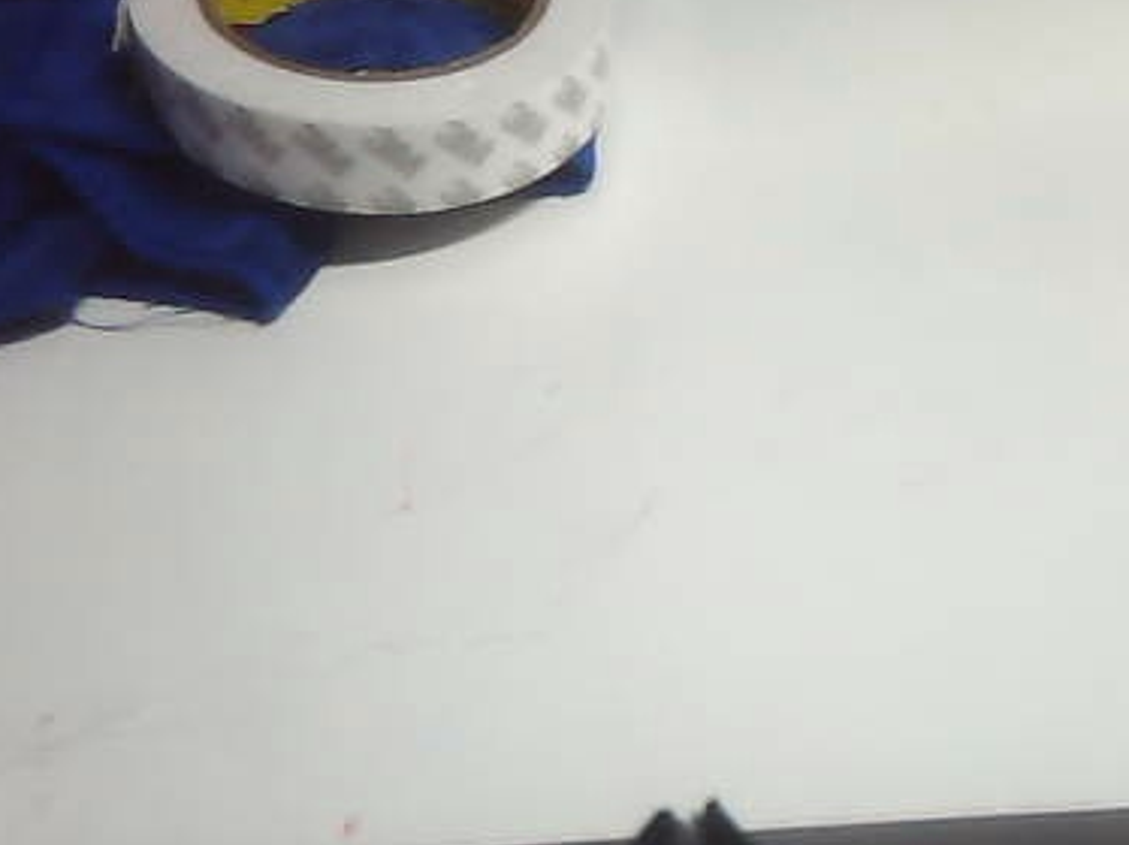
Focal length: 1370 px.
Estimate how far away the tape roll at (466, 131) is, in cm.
31.5
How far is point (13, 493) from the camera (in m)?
0.303
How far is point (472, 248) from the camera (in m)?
0.337
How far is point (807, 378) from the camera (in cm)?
30.1
